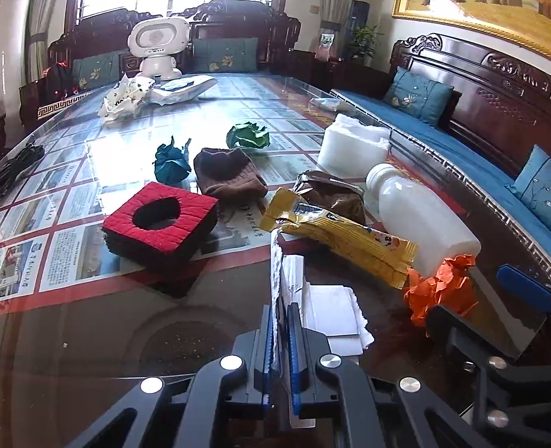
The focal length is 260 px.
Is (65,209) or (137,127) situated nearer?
(65,209)

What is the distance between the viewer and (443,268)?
0.137 meters

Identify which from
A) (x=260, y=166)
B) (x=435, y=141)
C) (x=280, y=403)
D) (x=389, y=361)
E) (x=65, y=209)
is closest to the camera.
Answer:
(x=280, y=403)

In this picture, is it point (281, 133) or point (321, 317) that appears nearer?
point (321, 317)

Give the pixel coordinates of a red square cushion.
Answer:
(162, 221)

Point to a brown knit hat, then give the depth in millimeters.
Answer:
(229, 175), 249 millimeters

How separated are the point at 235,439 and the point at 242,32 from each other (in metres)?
2.319

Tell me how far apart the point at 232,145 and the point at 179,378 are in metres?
0.266

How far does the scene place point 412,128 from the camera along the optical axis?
3.426 ft

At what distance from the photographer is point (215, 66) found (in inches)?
66.23

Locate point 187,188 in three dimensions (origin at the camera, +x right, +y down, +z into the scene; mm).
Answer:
(-87, -37, 243)

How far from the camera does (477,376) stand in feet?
0.205

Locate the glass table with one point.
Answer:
[120, 346]

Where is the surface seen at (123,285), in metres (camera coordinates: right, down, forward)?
(-0.102, 0.039, 0.147)

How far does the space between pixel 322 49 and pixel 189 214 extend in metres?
2.082

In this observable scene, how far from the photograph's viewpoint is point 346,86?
1508mm

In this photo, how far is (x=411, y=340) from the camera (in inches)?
5.56

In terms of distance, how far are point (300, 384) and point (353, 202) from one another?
6.66 inches

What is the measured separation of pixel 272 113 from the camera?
0.500 m

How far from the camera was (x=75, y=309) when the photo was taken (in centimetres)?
12.4
